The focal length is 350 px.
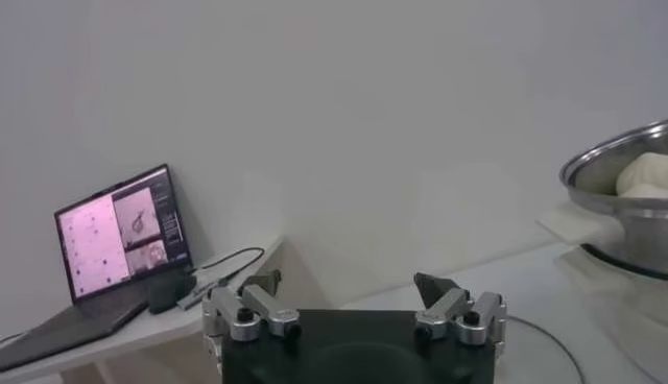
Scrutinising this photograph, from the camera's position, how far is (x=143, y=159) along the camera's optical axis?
0.85m

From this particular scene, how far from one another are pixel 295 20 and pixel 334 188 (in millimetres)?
359

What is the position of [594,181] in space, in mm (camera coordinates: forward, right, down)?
(444, 339, -22)

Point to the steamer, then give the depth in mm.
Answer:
(612, 176), 448 mm

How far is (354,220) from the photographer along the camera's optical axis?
0.77 metres

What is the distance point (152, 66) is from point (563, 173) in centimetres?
85.1

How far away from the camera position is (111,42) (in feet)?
2.67

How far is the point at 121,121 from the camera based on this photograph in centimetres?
84.9

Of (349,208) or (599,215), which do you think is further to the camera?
(349,208)

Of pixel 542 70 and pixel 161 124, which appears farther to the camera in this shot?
pixel 161 124

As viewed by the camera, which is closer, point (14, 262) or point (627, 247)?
point (627, 247)

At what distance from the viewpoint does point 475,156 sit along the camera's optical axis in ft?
2.26

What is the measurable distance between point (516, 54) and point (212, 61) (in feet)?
2.06

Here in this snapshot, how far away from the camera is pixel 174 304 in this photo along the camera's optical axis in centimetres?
56.4

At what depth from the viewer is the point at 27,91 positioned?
2.914 ft

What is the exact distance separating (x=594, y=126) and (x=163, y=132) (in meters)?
0.92

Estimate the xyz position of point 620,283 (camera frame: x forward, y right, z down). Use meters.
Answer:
(0.323, 0.271, 0.081)

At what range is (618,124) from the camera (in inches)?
24.61
